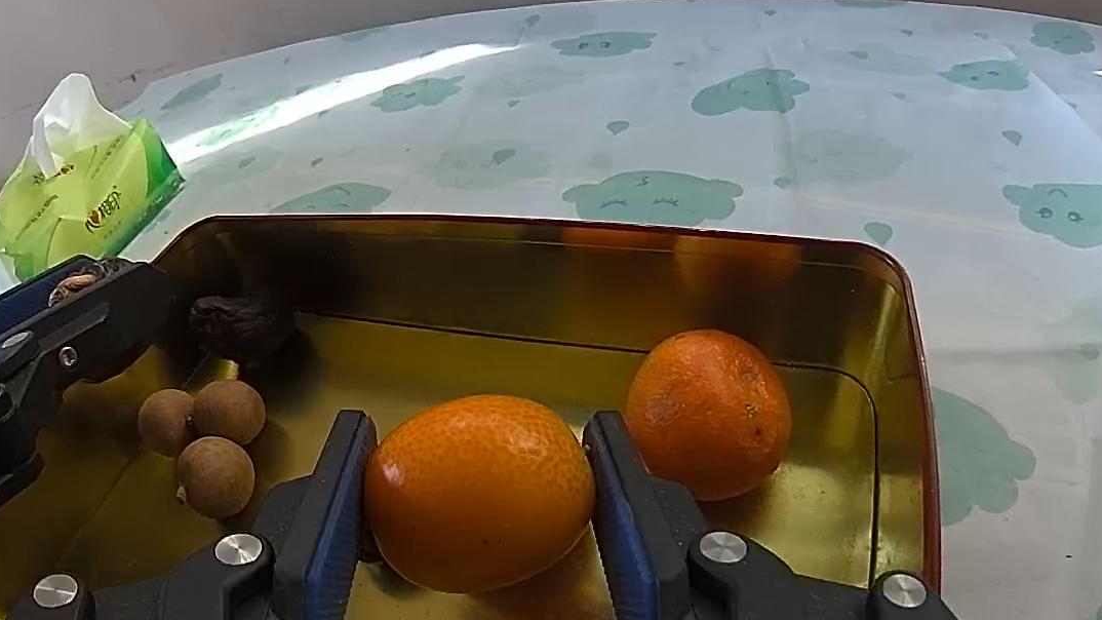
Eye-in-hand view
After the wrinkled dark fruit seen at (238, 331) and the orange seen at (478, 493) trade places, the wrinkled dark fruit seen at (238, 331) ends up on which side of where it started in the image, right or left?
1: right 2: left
1
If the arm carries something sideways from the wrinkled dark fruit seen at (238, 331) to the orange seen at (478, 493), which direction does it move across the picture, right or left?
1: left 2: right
2
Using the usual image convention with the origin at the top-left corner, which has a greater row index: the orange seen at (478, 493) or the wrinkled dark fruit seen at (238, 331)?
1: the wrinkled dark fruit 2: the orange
2
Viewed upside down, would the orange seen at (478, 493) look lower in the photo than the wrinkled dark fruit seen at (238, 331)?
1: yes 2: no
2
